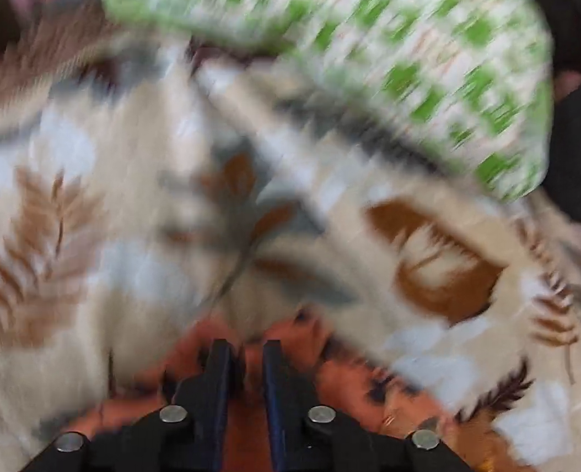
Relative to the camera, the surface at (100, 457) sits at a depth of 5.8 cm.
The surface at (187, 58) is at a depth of 31.5 cm.
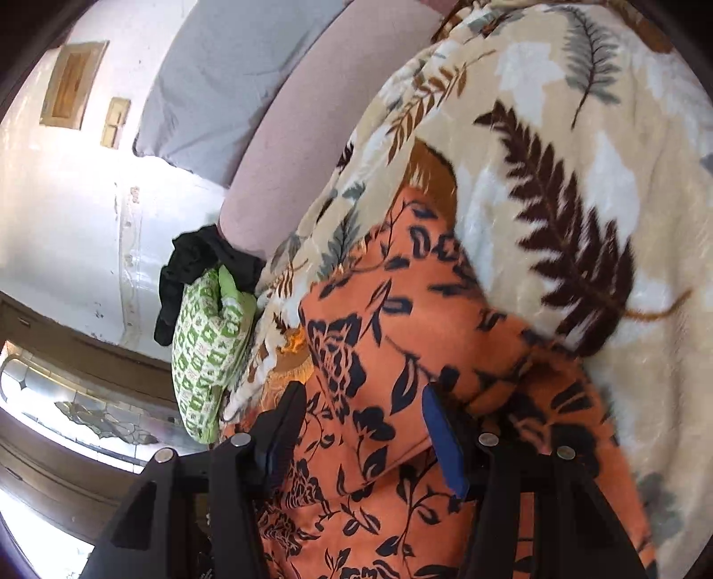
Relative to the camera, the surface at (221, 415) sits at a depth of 67.3 cm.
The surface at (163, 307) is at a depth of 61.3 cm.
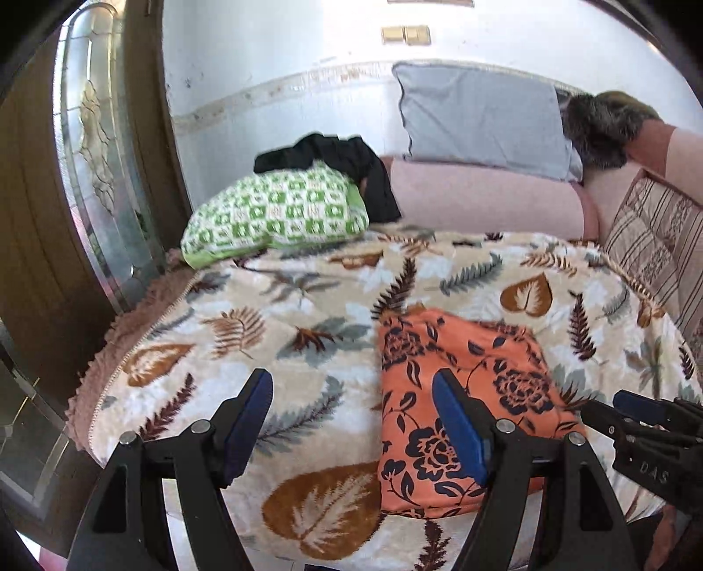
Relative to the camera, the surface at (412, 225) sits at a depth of 71.6 cm.
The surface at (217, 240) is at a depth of 61.5 cm.
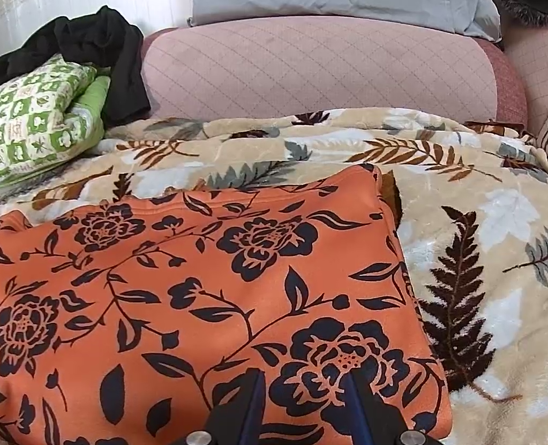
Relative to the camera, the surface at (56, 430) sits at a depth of 13.9 cm.
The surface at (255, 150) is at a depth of 44.2 cm.
